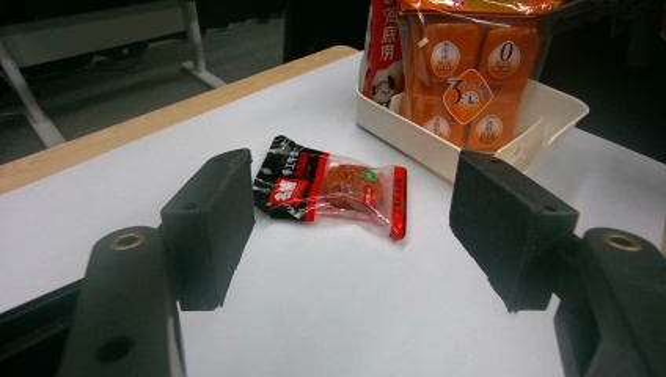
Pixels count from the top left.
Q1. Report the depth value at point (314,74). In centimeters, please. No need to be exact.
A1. ~57 centimeters

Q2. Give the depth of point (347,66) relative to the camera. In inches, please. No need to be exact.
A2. ~24 inches

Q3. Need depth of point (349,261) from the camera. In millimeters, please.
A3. ~303 millimeters

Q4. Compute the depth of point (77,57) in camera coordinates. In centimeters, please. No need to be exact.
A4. ~175 centimeters

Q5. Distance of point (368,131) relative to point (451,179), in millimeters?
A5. ~130 millimeters

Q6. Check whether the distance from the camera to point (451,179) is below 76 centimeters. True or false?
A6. true

